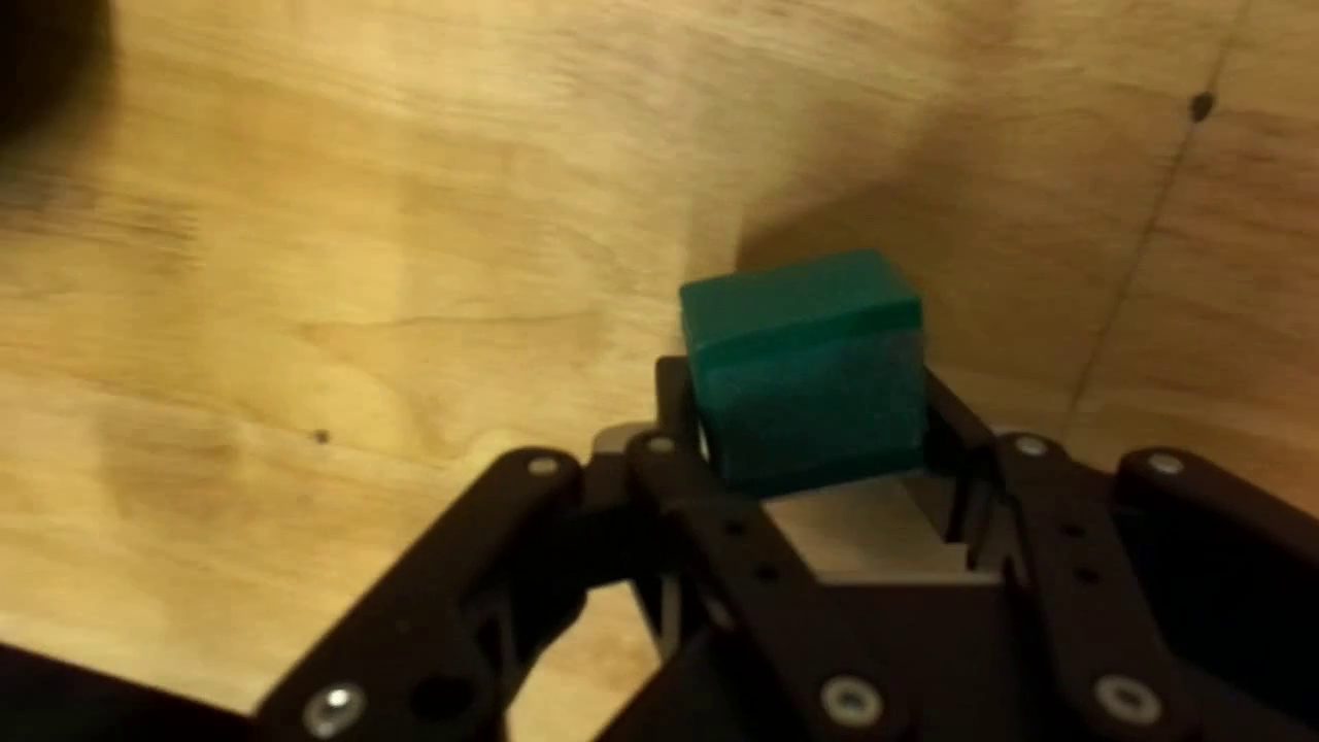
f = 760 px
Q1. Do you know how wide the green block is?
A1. 0.043 metres

